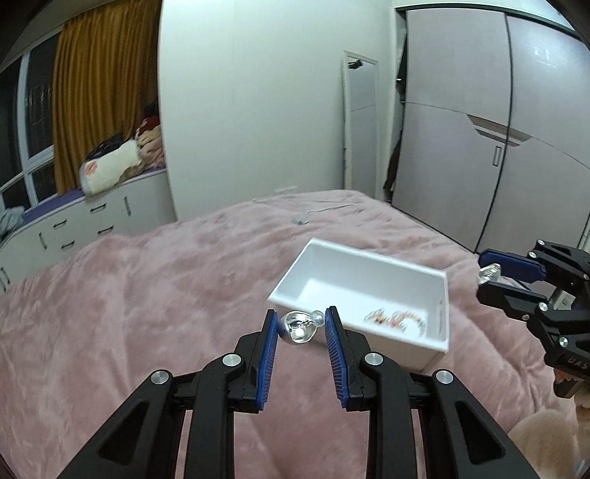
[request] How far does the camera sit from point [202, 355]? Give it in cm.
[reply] 34.5 centimetres or so.
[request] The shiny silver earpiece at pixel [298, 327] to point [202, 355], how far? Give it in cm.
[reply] roughly 31.6 centimetres
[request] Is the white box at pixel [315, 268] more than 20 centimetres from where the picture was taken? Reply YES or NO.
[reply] YES.
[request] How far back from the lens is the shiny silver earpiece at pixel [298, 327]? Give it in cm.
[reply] Estimated at 11.6 centimetres.
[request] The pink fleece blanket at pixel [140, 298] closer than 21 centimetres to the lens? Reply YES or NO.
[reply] NO.
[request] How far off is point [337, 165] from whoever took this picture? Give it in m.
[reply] It's roughly 1.702 metres from the lens.
